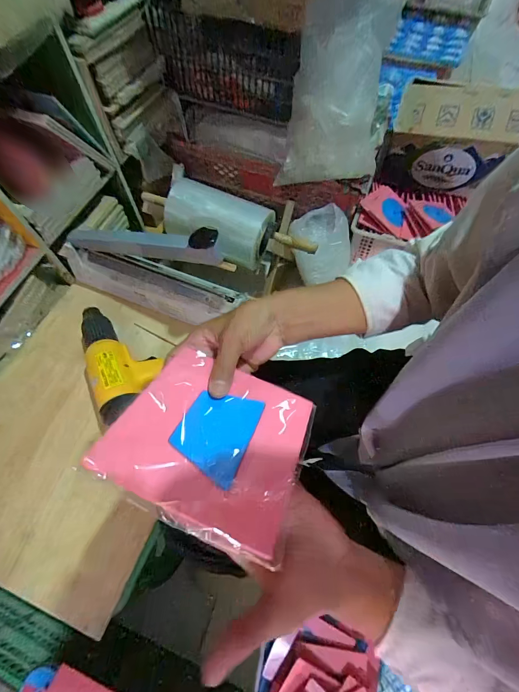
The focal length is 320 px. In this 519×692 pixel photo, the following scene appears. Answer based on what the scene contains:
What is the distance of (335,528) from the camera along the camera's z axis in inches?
10.42

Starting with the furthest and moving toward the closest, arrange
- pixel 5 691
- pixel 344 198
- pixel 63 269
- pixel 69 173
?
pixel 344 198 → pixel 63 269 → pixel 69 173 → pixel 5 691

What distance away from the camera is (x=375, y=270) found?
35.8 cm

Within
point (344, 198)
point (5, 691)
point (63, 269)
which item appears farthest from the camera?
point (344, 198)

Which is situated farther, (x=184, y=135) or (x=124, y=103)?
(x=184, y=135)

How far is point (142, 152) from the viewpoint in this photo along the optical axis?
2.722ft

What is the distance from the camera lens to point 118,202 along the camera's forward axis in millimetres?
838

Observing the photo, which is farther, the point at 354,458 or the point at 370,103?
the point at 370,103

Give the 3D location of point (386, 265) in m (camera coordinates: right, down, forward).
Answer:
(0.144, -0.091, 0.357)

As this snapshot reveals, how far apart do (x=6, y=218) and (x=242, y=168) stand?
2.033 feet

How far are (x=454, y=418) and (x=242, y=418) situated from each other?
0.17 m

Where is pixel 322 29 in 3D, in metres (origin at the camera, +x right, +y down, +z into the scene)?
(0.127, -0.638, 0.636)

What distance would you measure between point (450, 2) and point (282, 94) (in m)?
1.72

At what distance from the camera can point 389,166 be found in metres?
1.01

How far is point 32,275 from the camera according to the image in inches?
26.50

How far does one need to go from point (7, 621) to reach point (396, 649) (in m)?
0.68

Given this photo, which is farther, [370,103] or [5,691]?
[370,103]

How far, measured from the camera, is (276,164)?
91.1cm

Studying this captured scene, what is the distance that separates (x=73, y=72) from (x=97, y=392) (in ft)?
1.96

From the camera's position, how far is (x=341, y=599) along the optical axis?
0.23 meters

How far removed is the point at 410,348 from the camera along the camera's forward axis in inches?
19.28

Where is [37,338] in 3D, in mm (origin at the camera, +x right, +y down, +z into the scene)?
(-425, -13, 604)

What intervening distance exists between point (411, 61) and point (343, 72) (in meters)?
1.35
